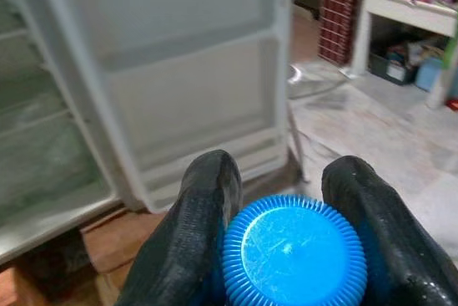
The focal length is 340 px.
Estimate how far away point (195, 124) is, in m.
0.701
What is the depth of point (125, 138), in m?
0.625
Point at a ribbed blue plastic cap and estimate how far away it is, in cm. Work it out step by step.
Position in the image: (294, 264)
Opposite edges: (223, 275), (366, 275)
Size in pixels = 366 - 223 = 143 px
True size ≈ 2.8 cm
Distance = focal length * true size / size in pixels = 340 * 2.8 / 143 = 6.7 cm
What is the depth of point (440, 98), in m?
1.445
